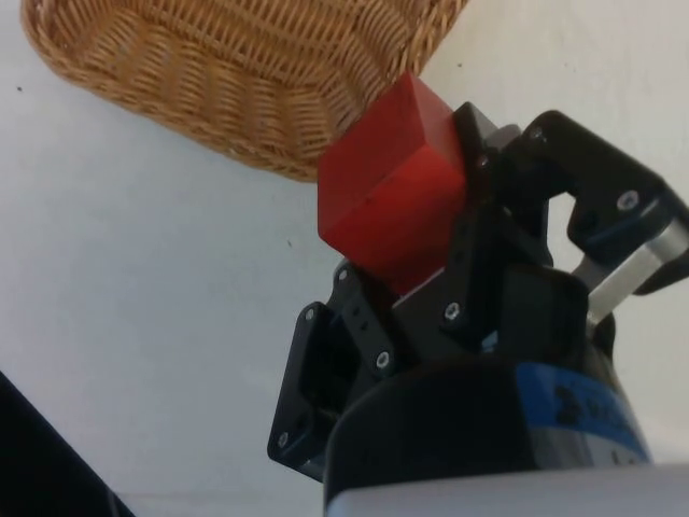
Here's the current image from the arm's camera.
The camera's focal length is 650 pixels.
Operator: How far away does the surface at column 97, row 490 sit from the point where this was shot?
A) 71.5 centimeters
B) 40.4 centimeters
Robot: A
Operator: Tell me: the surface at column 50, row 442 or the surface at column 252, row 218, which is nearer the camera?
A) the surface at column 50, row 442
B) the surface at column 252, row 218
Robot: B
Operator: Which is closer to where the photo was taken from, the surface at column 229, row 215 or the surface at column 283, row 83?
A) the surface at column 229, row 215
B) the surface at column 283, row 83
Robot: B
